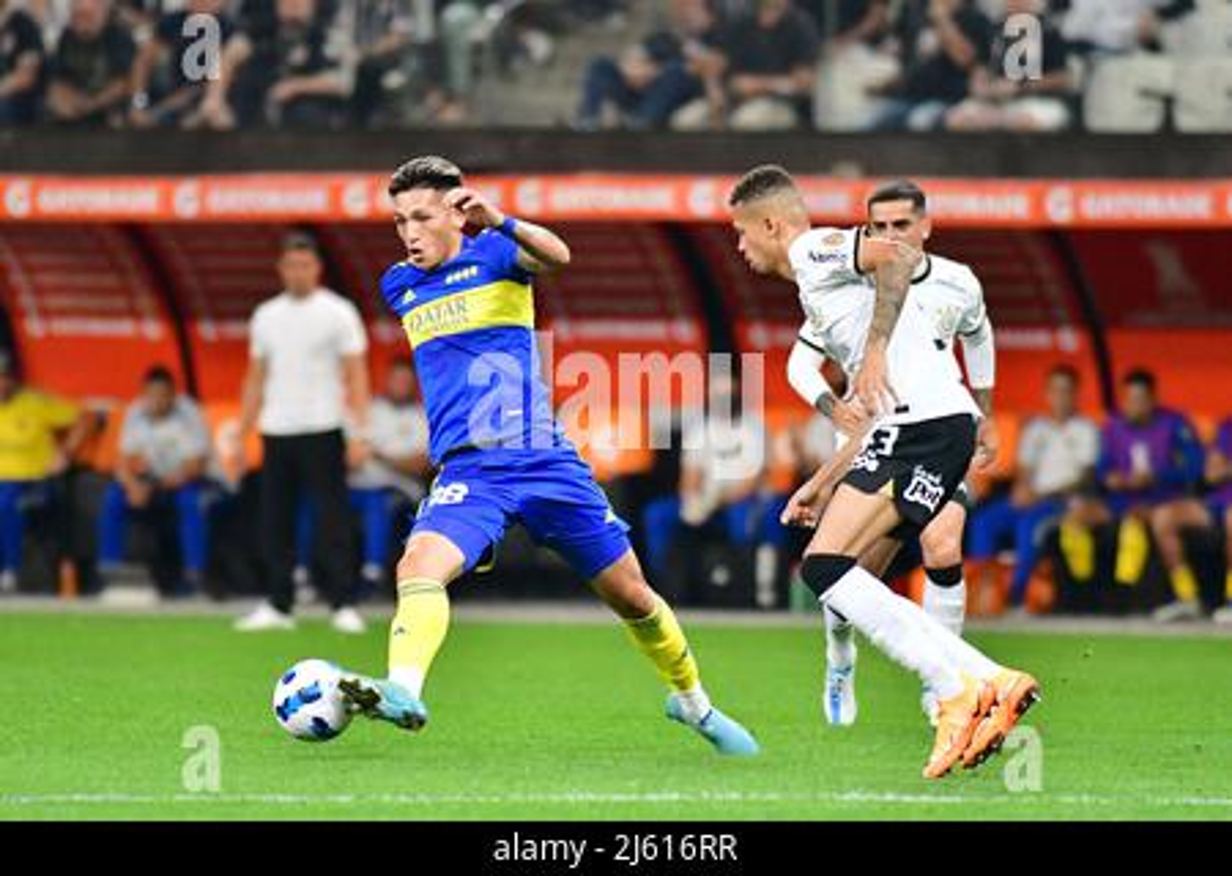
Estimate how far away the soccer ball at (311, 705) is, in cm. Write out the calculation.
Edge pixels: (311, 658), (311, 741)
True size ≈ 27.0 cm
Apparent size = 741 - 658 = 83 px
Focal length ≈ 3130 px
Depth = focal length · true size / apparent size = 3130 · 27.0 / 83 = 1018.2 cm
